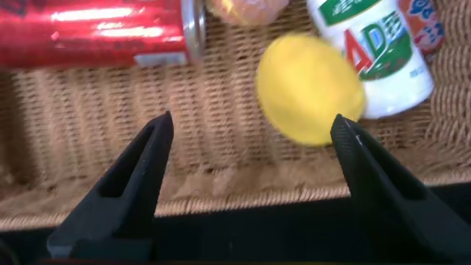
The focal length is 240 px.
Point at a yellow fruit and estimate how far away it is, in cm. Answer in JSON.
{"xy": [310, 87], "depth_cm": 14.4}
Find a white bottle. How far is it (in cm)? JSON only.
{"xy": [360, 24], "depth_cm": 15.4}
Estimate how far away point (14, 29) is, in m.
0.153
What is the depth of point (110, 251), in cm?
6.2
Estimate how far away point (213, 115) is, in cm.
21.5
